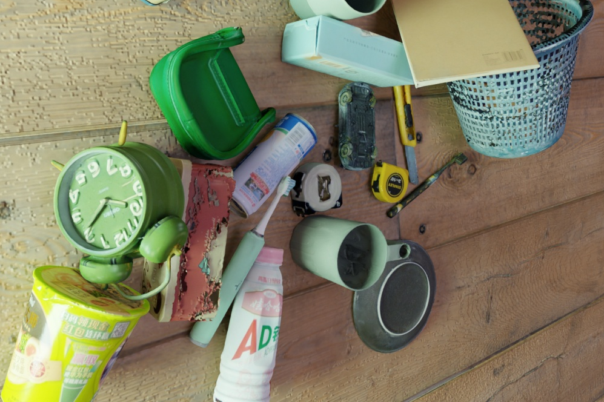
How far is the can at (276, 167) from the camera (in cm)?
67.0
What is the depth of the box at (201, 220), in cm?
60.1
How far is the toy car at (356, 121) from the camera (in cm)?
75.7
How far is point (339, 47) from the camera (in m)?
0.692
